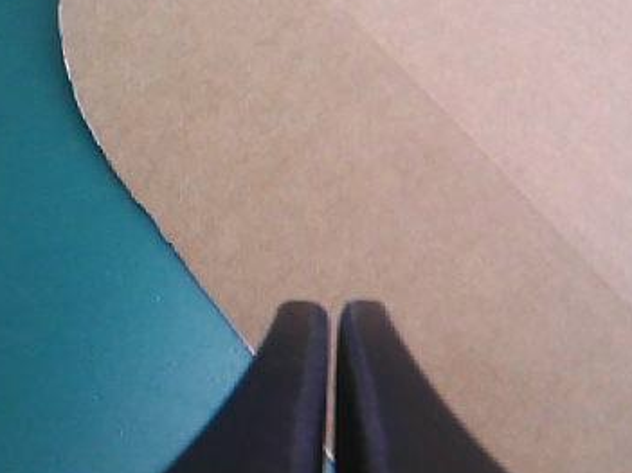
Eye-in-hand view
Looking at this photo, what's the depth of pixel x=9, y=151 (mm)?

320

Can you tell me which is farther away, pixel x=343, y=362 or pixel x=258, y=198?

pixel x=258, y=198

What distance separates pixel x=60, y=412 from the camera (mm)?

293

Is distance camera to pixel x=530, y=148 smaller than 500 millimetres?

Yes

how far is pixel x=343, y=362 from pixel x=602, y=196 in real life
(Unit: mm)

227

What's the straight distance from pixel x=627, y=47 over to pixel x=60, y=412 (mm)?

235

